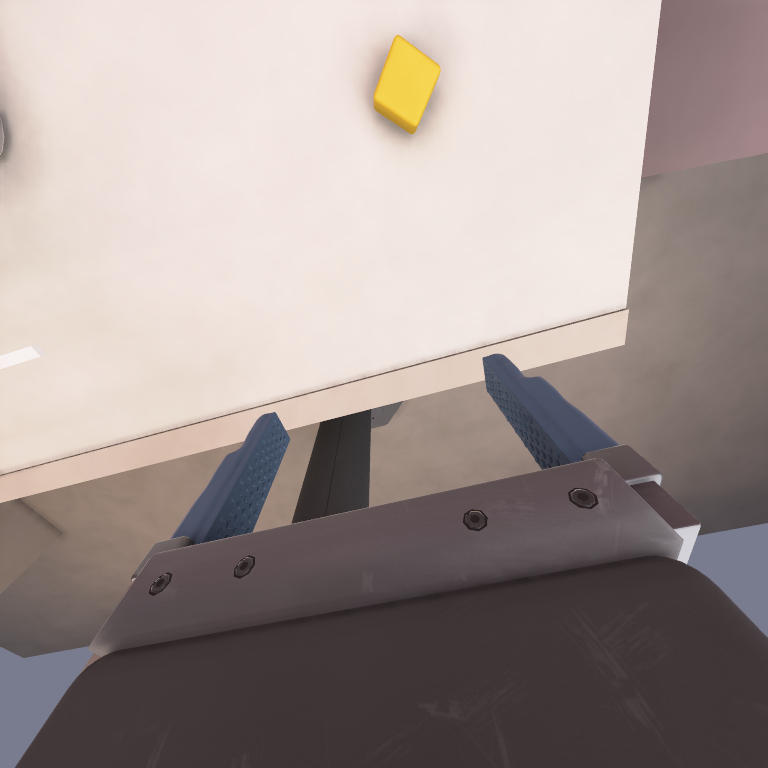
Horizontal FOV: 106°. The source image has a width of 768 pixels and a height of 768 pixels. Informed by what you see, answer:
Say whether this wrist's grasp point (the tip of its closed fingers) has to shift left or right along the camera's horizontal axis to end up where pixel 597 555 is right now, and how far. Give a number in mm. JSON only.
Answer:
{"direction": "right", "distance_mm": 37}

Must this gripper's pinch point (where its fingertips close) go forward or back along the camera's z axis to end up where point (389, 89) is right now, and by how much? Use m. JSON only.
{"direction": "forward", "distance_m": 0.094}

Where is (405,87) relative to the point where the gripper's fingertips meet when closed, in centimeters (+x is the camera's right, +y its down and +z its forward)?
(2.1, -26.3, 9.3)

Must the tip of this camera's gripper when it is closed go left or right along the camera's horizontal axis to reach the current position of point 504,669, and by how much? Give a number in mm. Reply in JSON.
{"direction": "right", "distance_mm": 18}

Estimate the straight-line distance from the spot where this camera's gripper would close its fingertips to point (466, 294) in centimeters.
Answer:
26.0

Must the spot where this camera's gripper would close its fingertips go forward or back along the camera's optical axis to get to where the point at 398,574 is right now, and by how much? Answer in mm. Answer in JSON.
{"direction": "back", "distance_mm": 102}

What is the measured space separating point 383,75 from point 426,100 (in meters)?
0.041

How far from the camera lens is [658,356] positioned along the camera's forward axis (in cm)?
122.6

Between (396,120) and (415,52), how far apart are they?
4.4 cm

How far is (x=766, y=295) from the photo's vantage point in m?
1.115

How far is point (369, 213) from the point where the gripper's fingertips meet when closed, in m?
0.255

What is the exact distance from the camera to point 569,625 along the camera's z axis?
0.131 ft

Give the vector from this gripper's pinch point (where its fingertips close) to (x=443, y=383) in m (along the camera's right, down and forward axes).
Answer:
(0.087, -0.010, 0.259)

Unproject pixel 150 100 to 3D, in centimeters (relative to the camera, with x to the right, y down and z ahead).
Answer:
(-21.8, -26.4, 26.9)

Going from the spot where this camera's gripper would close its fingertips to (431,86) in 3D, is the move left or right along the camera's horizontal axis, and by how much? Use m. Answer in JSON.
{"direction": "right", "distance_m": 0.043}

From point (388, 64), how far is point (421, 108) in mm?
40

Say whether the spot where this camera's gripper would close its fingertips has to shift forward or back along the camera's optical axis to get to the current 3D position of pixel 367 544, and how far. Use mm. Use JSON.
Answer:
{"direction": "back", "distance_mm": 95}

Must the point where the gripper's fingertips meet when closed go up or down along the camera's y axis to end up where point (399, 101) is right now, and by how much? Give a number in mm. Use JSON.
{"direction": "up", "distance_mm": 255}

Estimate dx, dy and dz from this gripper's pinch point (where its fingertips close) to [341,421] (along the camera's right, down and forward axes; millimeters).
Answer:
(-124, 102, 701)

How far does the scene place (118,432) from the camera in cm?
44.5
